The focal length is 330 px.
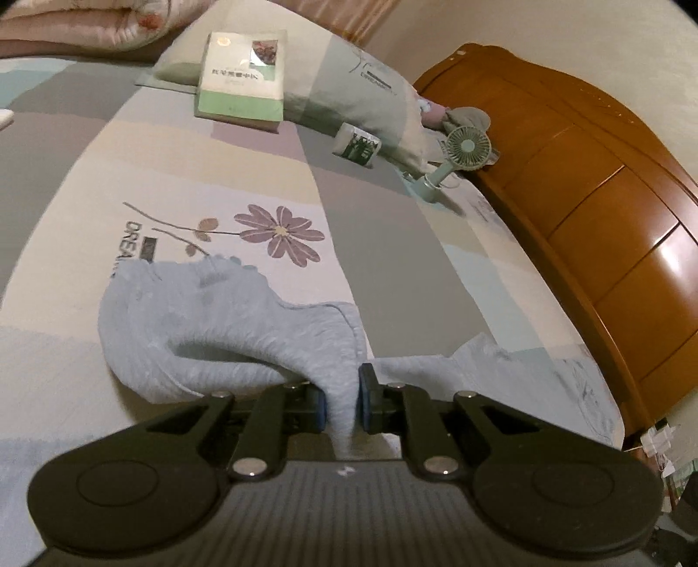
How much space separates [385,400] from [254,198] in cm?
34.8

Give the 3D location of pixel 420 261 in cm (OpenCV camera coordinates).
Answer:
(11.5, -5.2, 48.5)

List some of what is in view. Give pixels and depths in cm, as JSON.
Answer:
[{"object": "green handheld fan", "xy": [462, 151], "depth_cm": 62.3}, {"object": "green-and-white book", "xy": [242, 79], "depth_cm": 49.3}, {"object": "small box", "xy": [356, 145], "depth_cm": 58.4}, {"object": "wooden headboard", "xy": [588, 210], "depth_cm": 73.6}, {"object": "pillow", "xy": [340, 83], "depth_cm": 60.0}]

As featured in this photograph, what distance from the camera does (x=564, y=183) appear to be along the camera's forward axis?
2.638 ft

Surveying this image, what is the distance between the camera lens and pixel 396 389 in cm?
10.1

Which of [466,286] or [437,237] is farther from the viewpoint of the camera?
[437,237]

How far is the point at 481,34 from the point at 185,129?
1.756m

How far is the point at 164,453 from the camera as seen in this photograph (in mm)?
59

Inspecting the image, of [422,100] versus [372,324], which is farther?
[422,100]

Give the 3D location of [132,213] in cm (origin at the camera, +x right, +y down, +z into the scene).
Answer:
(-21.3, -8.2, 26.9)

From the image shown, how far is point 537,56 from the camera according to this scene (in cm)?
97.1

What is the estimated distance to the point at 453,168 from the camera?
651 millimetres

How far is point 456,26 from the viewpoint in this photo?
140.4 cm

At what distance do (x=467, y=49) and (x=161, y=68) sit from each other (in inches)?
58.63

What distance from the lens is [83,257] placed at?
0.211 m

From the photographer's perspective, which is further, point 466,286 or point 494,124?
point 494,124

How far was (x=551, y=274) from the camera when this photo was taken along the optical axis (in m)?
0.804

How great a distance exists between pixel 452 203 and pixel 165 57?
0.769 meters
